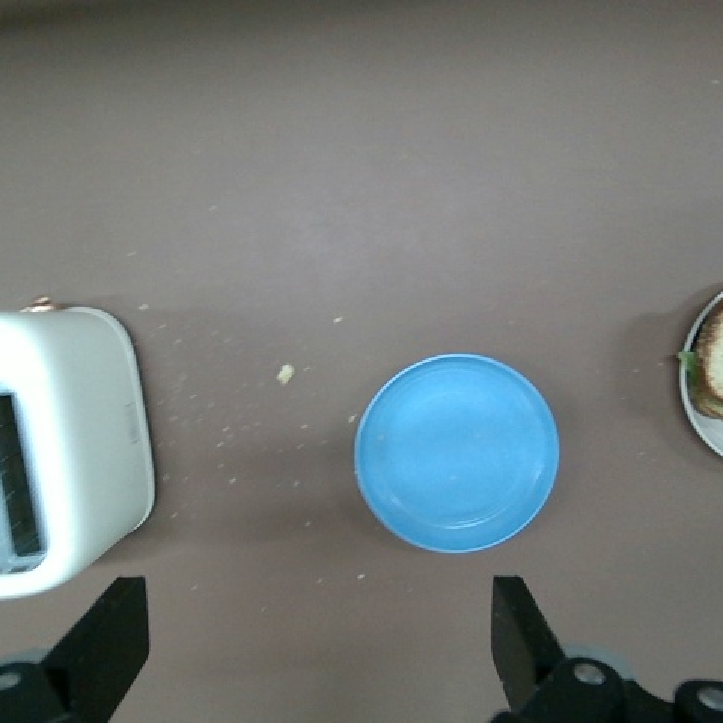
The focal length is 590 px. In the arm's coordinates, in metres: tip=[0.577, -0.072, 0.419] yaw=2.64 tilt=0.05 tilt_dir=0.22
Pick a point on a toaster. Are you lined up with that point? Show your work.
Toaster: at (17, 413)
Where the gripper would land: (364, 378)
Error right in the picture ≈ -0.257 m
Error up in the picture ≈ -0.001 m
Picture right, in the arm's axes = (cos(yaw), sin(yaw)) = (cos(2.64), sin(2.64)) = (-0.877, 0.481)
Picture up, in the arm's axes = (-sin(yaw), cos(yaw)) = (-0.481, -0.877)
Move = error right × picture right + error up × picture up = -0.257 × (-0.877, 0.481) + (-0.001) × (-0.481, -0.877) = (0.226, -0.123) m
New position = tip + move = (0.577, -0.072) + (0.226, -0.123) = (0.803, -0.195) m
Length of the move = √(0.226² + (-0.123)²) = 0.257 m
Lined up (within 0.02 m)? 0.257 ≥ 0.02, so no
